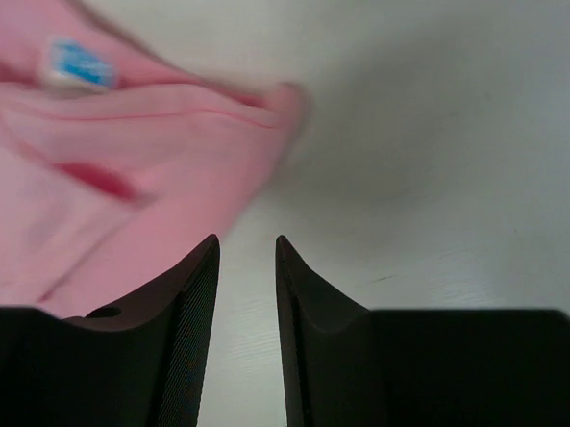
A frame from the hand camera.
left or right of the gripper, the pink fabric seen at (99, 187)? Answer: left
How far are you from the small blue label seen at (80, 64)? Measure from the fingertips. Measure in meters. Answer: 0.092 meters
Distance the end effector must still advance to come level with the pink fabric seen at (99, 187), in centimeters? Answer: 3.6 centimeters
